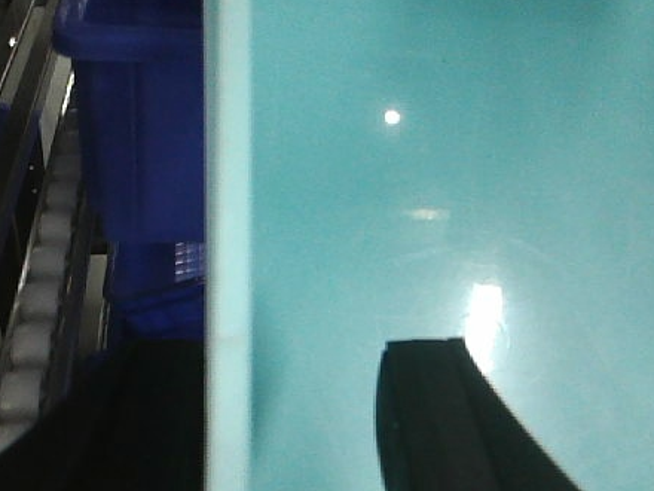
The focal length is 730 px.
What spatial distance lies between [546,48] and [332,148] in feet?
0.230

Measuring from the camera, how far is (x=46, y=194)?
23.88 inches

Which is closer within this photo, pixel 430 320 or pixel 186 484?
pixel 186 484

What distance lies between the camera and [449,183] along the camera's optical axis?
21.2 cm

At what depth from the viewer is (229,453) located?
0.090 metres

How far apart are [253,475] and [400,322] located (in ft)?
0.196

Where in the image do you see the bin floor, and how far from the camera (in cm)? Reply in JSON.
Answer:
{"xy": [529, 148], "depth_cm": 21.4}

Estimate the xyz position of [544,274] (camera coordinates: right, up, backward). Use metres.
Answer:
(0.061, -0.008, -0.214)

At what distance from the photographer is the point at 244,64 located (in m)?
0.111

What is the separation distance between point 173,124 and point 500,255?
29.9cm

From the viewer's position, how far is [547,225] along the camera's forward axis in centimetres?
21.5

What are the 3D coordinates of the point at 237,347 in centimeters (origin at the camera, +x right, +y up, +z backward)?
(-1.2, -1.3, -9.6)

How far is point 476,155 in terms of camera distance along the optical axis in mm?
213

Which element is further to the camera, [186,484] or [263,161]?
[263,161]

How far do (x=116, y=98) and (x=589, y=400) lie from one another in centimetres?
33.5

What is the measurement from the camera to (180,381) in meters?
0.100

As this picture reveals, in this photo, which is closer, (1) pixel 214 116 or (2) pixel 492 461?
(2) pixel 492 461

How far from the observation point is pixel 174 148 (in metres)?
0.479
